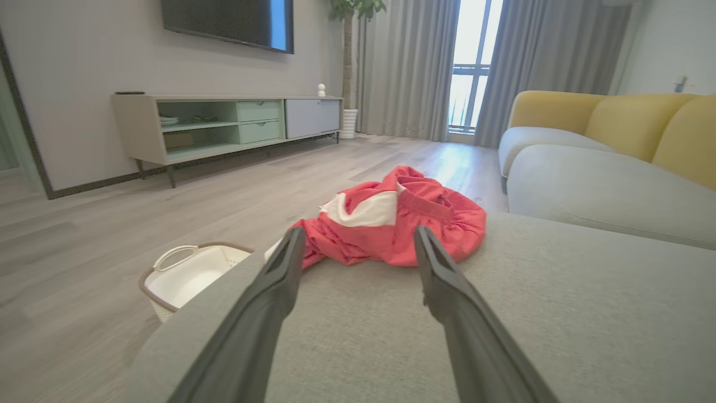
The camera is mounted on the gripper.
[INFO] the surface at x=190, y=290 distance to camera: 0.71m
[INFO] the surface at x=240, y=13 to the surface at x=66, y=236 depth separation: 0.93m
[INFO] depth at the TV cabinet at x=224, y=126: 1.95m
